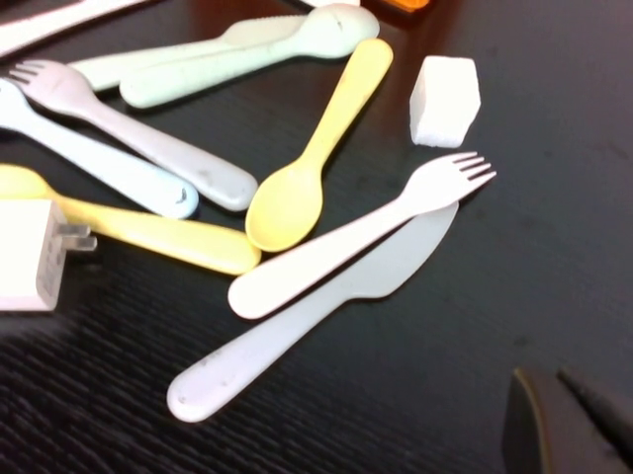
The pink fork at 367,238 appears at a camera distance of 29.6 centimetres.
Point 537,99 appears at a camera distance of 35.5 centimetres.
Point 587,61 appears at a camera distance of 37.3 centimetres.
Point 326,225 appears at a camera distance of 30.3 centimetres.
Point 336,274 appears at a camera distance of 28.8 centimetres.
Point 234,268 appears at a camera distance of 28.1 centimetres.
